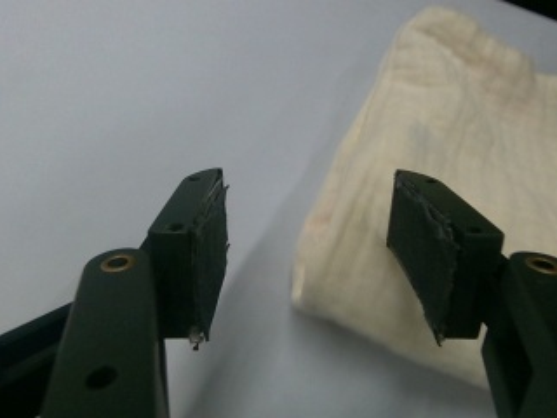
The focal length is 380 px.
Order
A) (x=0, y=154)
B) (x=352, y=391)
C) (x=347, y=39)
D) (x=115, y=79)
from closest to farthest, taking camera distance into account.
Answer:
1. (x=352, y=391)
2. (x=0, y=154)
3. (x=115, y=79)
4. (x=347, y=39)

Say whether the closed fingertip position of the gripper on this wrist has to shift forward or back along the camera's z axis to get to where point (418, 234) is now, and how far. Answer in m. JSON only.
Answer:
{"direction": "back", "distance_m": 0.019}

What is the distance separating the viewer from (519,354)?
0.07 metres

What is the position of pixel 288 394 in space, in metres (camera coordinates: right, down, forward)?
(0.003, 0.057, 0.116)

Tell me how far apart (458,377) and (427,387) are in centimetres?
1.1

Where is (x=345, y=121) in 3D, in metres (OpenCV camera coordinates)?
(0.032, -0.042, 0.178)

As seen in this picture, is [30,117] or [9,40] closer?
[30,117]

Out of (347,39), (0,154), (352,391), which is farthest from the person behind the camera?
(347,39)

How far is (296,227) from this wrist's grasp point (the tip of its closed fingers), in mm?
36

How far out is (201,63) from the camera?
0.629ft

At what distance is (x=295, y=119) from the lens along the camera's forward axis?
17.6 cm

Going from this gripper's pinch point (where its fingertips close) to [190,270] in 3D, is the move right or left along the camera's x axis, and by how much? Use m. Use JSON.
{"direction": "left", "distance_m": 0.029}

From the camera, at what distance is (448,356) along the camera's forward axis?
4.32 inches

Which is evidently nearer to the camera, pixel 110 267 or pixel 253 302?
pixel 110 267

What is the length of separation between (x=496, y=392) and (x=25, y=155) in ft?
0.58

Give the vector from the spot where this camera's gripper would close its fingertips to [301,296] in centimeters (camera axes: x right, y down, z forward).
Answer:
(-0.4, 2.8, 1.6)

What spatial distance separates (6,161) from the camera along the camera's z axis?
0.15 metres

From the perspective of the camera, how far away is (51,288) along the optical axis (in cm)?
12.8

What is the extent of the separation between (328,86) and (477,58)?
0.07m

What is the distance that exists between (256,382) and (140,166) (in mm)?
96

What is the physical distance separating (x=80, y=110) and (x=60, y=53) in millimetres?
44

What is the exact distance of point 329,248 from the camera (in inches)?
4.68

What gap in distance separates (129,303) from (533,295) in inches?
2.66

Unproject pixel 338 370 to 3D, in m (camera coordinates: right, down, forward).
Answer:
(0.019, 0.052, 0.120)

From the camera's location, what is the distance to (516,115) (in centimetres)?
18.0

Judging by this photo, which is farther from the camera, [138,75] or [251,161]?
[138,75]

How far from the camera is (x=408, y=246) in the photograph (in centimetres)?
9.9
